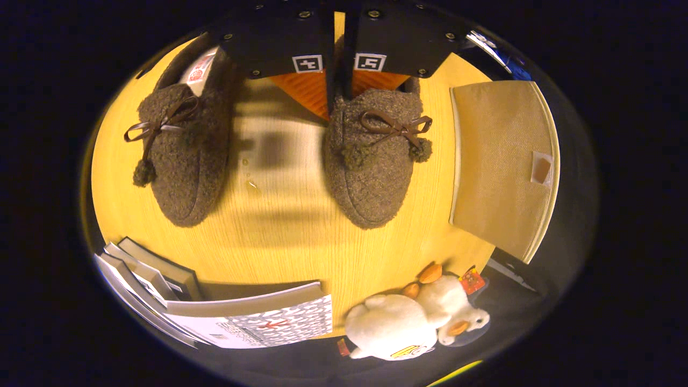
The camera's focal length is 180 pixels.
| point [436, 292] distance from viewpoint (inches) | 9 |
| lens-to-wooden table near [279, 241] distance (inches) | 7 |
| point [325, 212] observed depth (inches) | 8 |
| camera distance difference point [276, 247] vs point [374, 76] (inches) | 4 |
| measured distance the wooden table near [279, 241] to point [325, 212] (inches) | 3 |
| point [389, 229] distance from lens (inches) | 9 |
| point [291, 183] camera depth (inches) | 7 |
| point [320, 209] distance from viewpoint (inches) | 8 |
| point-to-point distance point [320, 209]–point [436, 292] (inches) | 11 |
